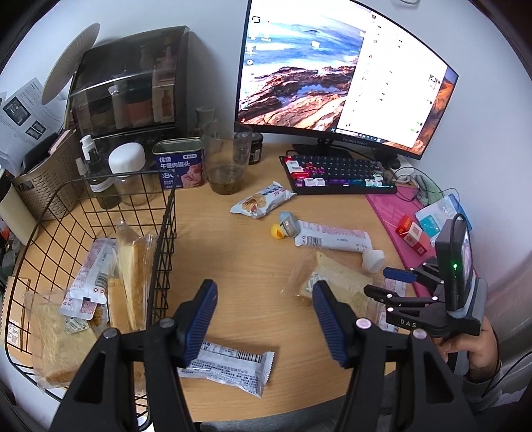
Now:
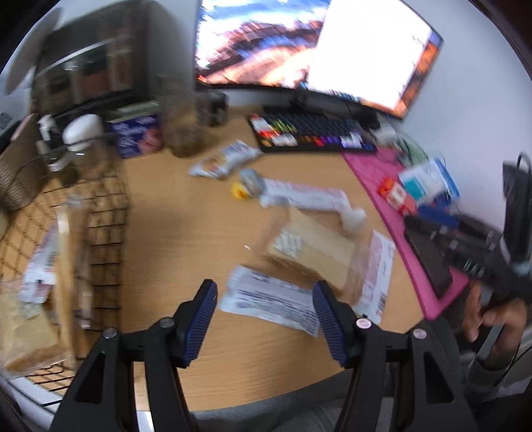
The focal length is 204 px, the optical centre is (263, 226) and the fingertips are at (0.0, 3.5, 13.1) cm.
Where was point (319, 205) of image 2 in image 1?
[345, 246]
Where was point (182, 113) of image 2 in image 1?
[219, 148]
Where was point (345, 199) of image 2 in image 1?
[367, 240]
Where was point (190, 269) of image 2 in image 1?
[233, 299]
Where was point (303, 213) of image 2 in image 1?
[328, 255]
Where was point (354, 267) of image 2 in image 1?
[372, 301]
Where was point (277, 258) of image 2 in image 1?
[306, 297]
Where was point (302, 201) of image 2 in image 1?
[331, 242]
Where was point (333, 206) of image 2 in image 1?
[357, 247]
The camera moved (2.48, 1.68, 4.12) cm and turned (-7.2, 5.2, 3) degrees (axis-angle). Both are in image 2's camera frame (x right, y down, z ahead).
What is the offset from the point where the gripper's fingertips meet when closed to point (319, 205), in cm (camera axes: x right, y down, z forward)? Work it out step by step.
In image 1: (345, 246)
Lens distortion: too large to triangulate
Depth by eye ≈ 30.6 cm
Right of the camera ≈ 8.7 cm
Down from the camera ≈ -3.1 cm
From the fingertips = (right, down, depth) - fingertips = (8.7, -3.1, 30.6) - (0.0, 3.5, 13.1) = (8.7, -6.6, 17.5) cm
If I closed now, would that point be between the fingertips? no
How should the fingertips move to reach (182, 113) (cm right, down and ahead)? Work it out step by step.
In image 1: (219, 148)
Lens distortion: too large to triangulate
Depth by eye ≈ 24.9 cm
Right of the camera ≈ -11.9 cm
Down from the camera ≈ -16.5 cm
From the fingertips = (right, down, depth) - fingertips = (-11.9, -16.5, 24.9) - (0.0, 3.5, 13.1) = (-11.9, -20.0, 11.8) cm
If I closed now, would that point be between the fingertips? no
